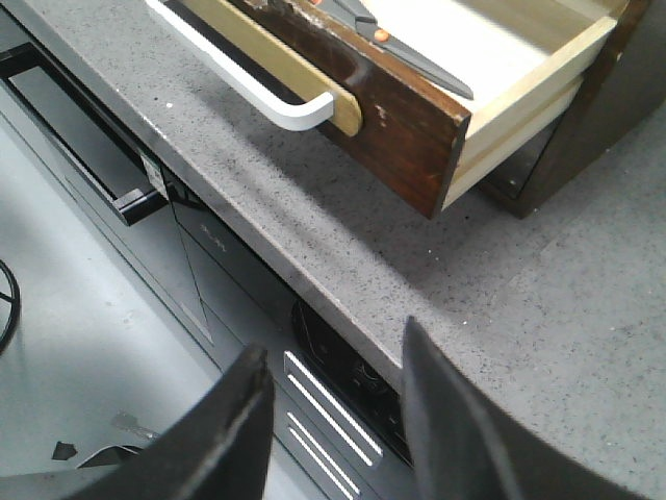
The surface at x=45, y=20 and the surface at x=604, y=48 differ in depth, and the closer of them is the surface at x=604, y=48.
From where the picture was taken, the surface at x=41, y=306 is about 1.33 m away.
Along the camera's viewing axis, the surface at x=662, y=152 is 0.49 m out.
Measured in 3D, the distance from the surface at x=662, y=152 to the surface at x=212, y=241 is 0.47 m.
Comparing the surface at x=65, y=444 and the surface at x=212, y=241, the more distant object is the surface at x=65, y=444.
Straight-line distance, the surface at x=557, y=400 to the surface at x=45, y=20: 0.60 m.
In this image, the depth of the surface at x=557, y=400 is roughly 0.34 m.
